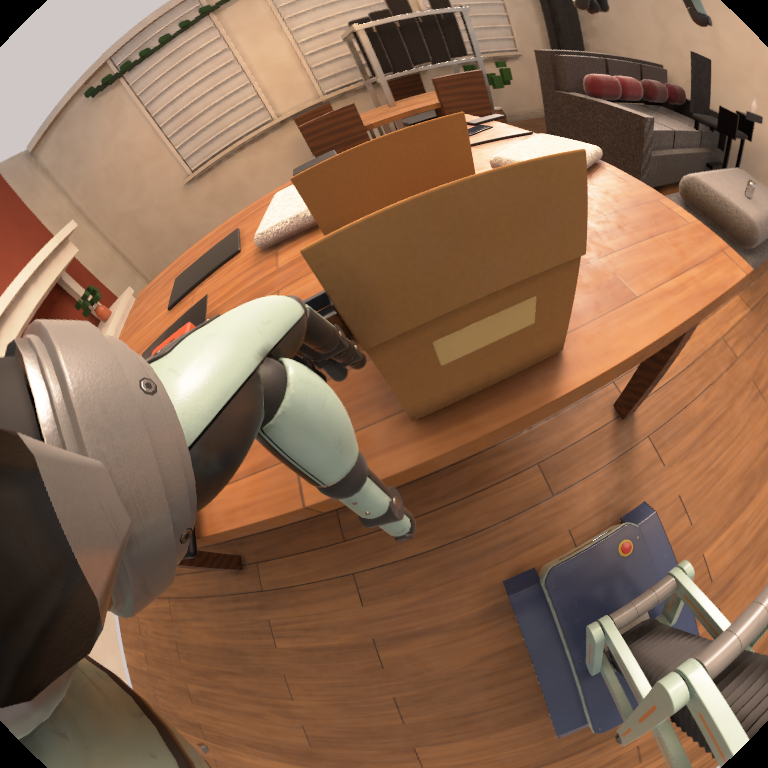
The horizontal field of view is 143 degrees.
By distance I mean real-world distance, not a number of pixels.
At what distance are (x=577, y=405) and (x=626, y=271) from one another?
751 mm

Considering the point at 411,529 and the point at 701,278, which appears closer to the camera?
the point at 411,529

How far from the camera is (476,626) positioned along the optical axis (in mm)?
747

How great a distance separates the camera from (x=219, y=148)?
2.15 m

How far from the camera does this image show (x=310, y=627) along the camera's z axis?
0.90 m

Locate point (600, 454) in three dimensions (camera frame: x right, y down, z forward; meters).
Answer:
(0.761, 0.248, 0.877)

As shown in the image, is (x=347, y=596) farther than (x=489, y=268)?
Yes

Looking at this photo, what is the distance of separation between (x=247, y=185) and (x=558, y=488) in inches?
145.80

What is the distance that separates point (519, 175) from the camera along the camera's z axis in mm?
157

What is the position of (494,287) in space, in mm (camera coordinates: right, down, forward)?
(88, -77, 226)

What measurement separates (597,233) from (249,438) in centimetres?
62.8

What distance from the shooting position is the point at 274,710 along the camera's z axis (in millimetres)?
704

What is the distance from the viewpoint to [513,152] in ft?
1.90

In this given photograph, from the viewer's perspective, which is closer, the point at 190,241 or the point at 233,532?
the point at 233,532

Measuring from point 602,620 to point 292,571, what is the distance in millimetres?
1078

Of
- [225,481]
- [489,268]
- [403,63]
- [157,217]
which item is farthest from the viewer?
[157,217]

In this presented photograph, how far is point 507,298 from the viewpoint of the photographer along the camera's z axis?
0.25m

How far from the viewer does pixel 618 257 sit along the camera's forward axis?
387 mm

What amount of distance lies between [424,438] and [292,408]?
292mm

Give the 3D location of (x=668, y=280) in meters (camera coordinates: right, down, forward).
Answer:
(0.469, -0.171, 0.332)

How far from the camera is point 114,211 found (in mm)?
2136

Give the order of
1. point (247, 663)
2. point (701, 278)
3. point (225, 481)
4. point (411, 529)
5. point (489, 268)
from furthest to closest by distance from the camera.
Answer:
point (247, 663), point (701, 278), point (489, 268), point (411, 529), point (225, 481)

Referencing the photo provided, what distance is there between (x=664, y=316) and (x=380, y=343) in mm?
428
